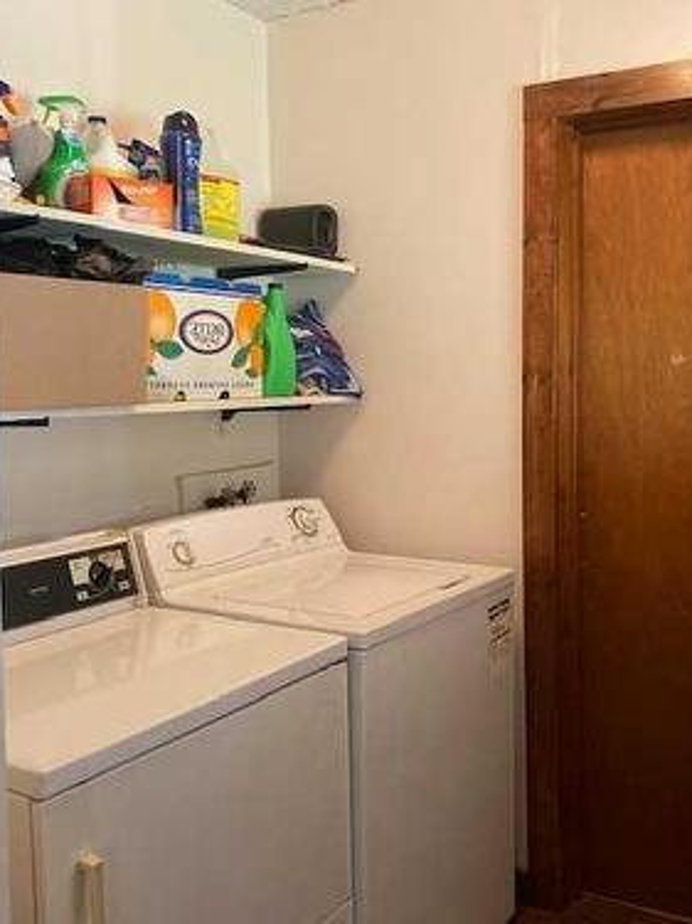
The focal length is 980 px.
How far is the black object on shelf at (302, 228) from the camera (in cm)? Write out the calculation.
Edge pixels: (256, 231), (339, 231)
Physical size ~ 21.5 cm
Apparent size = 339 - 256 = 83 px
Depth = focal length * physical size / apparent size = 980 * 21.5 / 83 = 253.9 cm
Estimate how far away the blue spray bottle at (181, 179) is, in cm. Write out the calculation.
Edge pixels: (181, 109), (181, 231)
Physical size ~ 25.2 cm
Apparent size = 231 - 109 = 122 px
Depth = focal length * physical size / apparent size = 980 * 25.2 / 122 = 202.4 cm
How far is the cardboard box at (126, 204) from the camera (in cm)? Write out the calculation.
Edge pixels: (89, 194), (174, 206)
Physical size ~ 16.8 cm
Apparent size = sqrt((174 - 89)**2 + (206 - 194)**2) = 86 px
Depth = focal length * physical size / apparent size = 980 * 16.8 / 86 = 191.4 cm
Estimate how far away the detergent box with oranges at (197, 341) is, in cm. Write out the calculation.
Edge pixels: (200, 284), (200, 401)
Physical size ~ 24.6 cm
Apparent size = 401 - 284 = 117 px
Depth = focal length * physical size / apparent size = 980 * 24.6 / 117 = 206.1 cm
